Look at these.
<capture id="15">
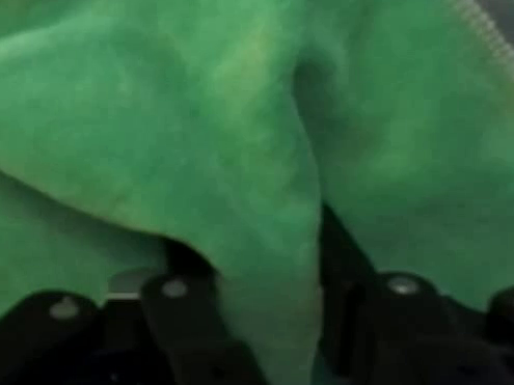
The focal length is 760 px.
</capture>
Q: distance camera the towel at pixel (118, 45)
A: 13.8 cm
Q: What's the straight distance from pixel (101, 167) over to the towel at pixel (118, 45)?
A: 2.3 cm
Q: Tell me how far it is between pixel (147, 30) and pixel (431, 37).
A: 5.7 cm
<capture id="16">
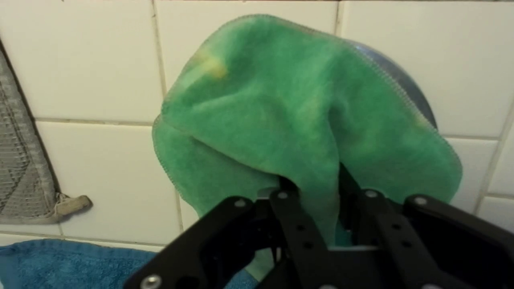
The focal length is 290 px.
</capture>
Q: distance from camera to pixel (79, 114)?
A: 21.2 cm
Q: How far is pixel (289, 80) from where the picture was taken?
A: 14.6 cm
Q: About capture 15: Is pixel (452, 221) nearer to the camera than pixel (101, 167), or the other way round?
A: pixel (101, 167)
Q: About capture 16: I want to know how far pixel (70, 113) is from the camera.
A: 21.3 cm
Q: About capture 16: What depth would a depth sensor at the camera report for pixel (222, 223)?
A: 10.6 cm
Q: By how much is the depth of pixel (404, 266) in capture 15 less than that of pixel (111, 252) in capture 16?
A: 8.5 cm
